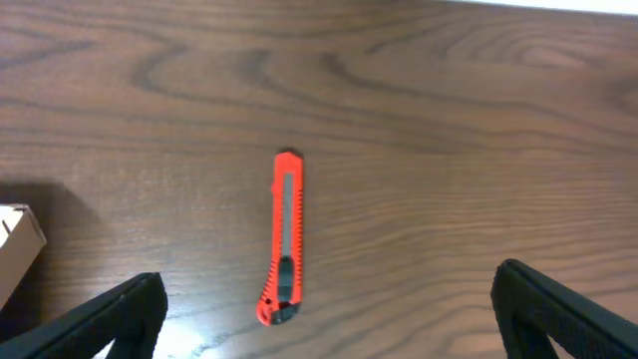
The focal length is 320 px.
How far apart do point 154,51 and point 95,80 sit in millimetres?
55

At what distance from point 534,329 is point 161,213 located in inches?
10.74

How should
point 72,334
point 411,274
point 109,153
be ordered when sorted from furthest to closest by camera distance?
point 411,274 → point 109,153 → point 72,334

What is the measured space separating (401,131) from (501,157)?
0.111 metres

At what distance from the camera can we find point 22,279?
0.259 m

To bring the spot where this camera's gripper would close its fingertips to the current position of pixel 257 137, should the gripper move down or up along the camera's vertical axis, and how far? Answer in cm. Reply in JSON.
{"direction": "up", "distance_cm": 7.2}

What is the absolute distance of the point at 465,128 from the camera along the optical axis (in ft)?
1.064

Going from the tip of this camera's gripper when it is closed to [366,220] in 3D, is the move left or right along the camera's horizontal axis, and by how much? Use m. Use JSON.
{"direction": "right", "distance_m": 0.047}

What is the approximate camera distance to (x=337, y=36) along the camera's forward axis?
0.311m

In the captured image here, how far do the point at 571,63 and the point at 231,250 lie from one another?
40.4cm

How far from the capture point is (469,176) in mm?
321

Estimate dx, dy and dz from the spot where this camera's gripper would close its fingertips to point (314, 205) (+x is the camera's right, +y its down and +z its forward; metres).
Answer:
(-0.001, -0.009, 0.202)

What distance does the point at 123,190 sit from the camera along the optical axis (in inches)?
10.79

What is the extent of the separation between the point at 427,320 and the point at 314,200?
0.514 feet

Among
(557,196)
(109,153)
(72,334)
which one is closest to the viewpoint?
(72,334)

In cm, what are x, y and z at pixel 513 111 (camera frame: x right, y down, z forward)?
(20.6, -6.9, 33.4)

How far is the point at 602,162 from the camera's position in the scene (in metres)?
0.346

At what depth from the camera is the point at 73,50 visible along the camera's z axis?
27.5 cm

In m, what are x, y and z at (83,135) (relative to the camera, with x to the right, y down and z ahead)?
(-0.198, -0.036, 0.272)

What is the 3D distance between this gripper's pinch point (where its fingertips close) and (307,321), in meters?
0.216

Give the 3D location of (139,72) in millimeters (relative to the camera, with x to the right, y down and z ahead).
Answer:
(-155, -93, 282)

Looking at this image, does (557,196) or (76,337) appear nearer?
(76,337)

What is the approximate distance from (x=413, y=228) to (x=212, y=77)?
233 mm

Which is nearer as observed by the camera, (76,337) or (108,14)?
(76,337)

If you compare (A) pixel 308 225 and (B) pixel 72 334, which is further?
(A) pixel 308 225

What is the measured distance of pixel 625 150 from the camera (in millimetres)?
351

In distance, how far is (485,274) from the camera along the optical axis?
31.7 cm
